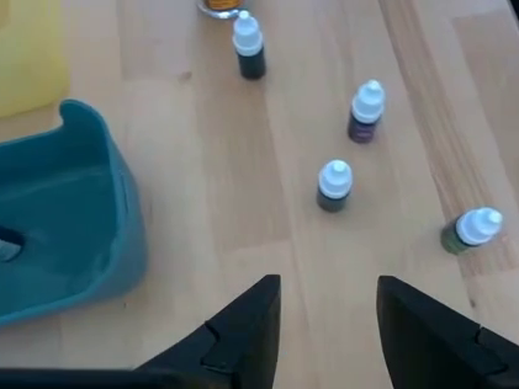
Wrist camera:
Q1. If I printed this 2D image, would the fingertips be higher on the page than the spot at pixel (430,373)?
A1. Yes.

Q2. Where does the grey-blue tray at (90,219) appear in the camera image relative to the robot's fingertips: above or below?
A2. The grey-blue tray at (90,219) appears above the robot's fingertips in the camera image.

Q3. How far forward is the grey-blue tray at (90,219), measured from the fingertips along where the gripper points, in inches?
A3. The grey-blue tray at (90,219) is 5.3 in ahead.

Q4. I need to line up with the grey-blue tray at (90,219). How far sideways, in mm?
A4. 134 mm left, more or less.

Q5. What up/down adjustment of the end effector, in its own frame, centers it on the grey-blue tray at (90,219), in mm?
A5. You'd move 26 mm down.

